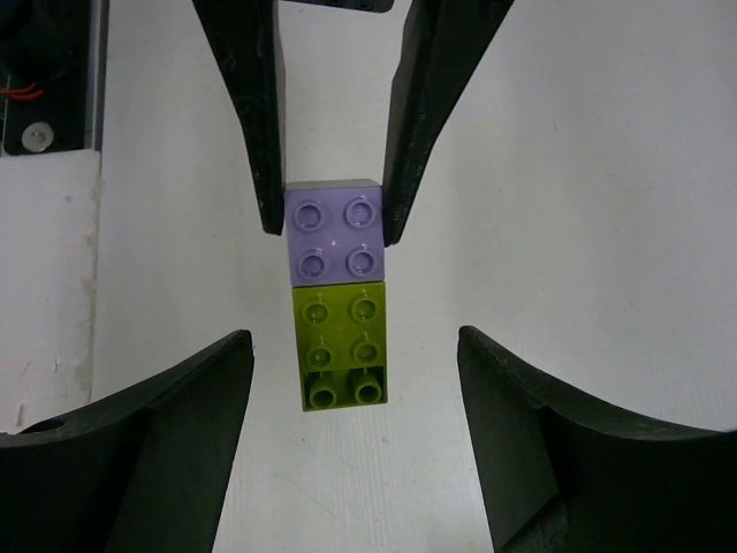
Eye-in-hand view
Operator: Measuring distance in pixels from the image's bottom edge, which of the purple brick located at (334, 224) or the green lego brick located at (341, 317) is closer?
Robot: The green lego brick
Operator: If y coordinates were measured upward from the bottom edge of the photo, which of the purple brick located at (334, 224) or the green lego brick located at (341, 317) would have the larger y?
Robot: The purple brick
